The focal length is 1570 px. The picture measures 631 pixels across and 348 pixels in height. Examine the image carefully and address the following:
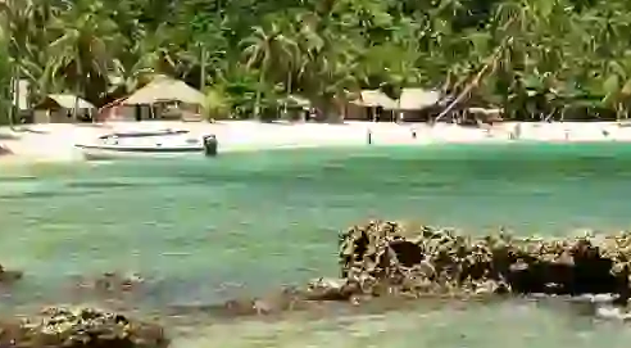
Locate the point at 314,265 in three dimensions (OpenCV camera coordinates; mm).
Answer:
(-9, 1335, 22904)

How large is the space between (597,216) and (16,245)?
45.5 feet

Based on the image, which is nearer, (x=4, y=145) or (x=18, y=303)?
(x=18, y=303)

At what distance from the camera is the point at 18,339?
14.2m

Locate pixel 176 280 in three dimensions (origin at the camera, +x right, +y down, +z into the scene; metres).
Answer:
(-1.86, 1.42, 20.84)

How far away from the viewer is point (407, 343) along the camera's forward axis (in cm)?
1500

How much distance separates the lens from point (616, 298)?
694 inches

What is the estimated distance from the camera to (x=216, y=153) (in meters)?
72.8

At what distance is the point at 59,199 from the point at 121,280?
1923cm

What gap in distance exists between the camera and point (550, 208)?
3684 cm

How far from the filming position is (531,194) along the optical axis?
42.9m

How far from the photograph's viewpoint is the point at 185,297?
62.4ft

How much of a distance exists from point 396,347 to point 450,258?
426 centimetres

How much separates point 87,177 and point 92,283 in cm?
3102

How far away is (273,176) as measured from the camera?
174 feet

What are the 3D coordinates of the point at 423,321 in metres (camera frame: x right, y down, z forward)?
(1.14, 1.55, 16.45)

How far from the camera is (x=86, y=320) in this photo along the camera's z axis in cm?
1449

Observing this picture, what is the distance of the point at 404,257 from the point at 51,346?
599 cm

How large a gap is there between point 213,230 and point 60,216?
5048 mm
